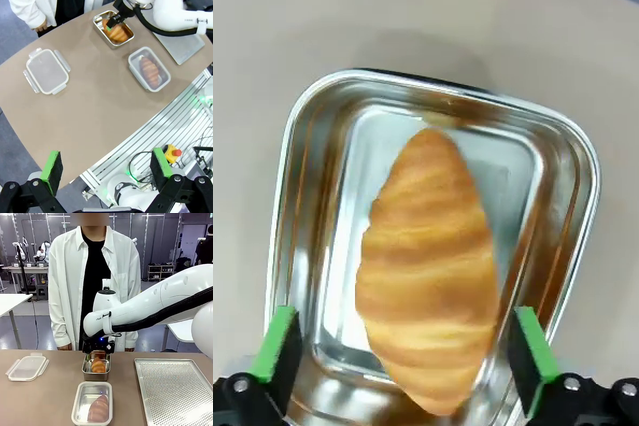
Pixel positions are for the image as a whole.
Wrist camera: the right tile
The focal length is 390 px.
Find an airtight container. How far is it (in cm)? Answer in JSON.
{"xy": [294, 152], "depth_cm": 15.5}
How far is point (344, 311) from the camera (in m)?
0.222
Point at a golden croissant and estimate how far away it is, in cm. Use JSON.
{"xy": [428, 281], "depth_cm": 16.4}
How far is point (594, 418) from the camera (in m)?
0.078
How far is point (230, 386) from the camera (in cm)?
8.7
